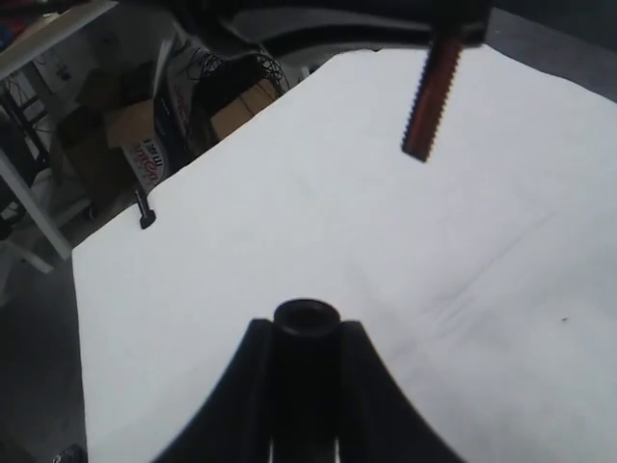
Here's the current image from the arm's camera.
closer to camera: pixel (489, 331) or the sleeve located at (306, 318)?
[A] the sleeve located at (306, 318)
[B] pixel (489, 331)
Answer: [A] the sleeve located at (306, 318)
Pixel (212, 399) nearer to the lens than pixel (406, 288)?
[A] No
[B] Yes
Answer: [B] Yes
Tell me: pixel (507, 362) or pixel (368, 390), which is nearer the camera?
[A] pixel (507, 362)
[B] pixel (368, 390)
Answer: [B] pixel (368, 390)
